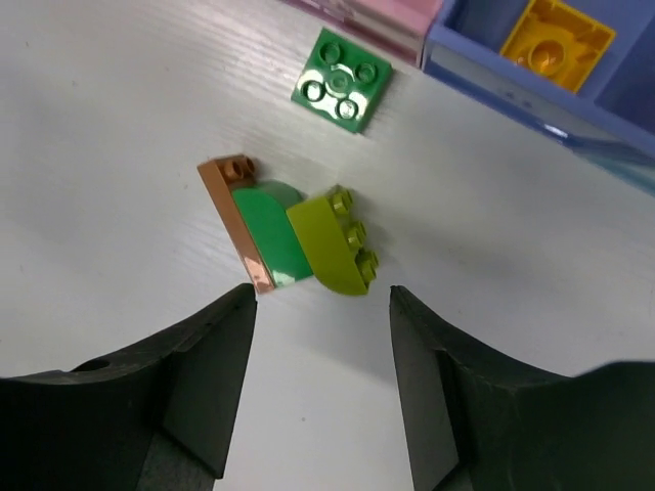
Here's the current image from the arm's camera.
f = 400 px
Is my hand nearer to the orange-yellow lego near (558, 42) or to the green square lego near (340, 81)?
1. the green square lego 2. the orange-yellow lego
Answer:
1
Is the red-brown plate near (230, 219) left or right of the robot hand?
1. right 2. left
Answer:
2
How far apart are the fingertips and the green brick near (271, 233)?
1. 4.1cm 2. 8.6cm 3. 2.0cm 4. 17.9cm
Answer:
1
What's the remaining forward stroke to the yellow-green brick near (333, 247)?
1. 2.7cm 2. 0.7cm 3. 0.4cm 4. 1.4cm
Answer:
1
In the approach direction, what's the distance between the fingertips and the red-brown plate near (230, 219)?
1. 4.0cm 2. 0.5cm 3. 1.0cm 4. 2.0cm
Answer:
1
